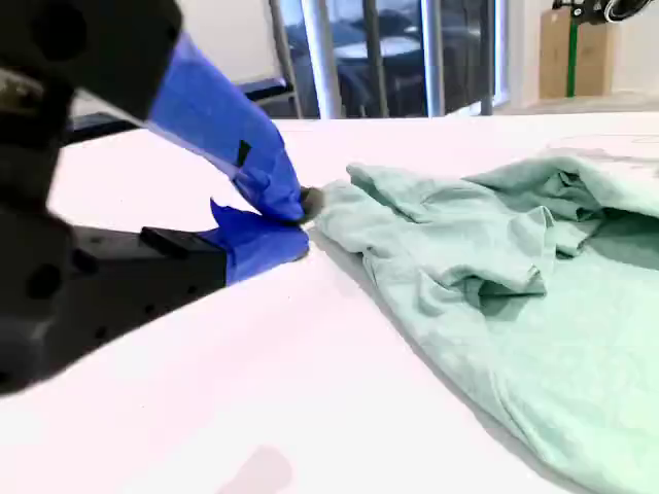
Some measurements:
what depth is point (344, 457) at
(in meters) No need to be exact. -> Around 0.13 meters.
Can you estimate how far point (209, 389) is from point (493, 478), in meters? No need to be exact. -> Around 0.10 meters.
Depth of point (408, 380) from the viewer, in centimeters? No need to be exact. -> Around 16 centimeters.
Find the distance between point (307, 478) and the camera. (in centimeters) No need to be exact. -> Around 13 centimeters.
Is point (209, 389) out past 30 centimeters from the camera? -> No.
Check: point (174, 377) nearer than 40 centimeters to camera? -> Yes.
